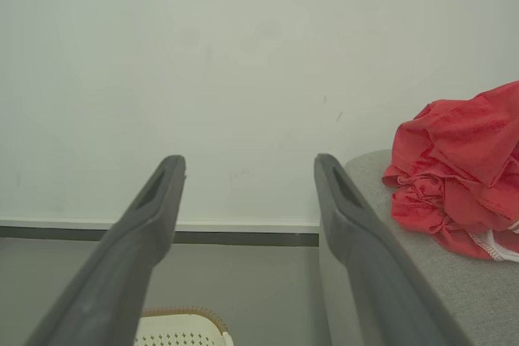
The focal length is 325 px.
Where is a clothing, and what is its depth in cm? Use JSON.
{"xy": [500, 169], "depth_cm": 27.8}
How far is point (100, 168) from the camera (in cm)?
77.7
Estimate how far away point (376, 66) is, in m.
0.628
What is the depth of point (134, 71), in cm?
67.5
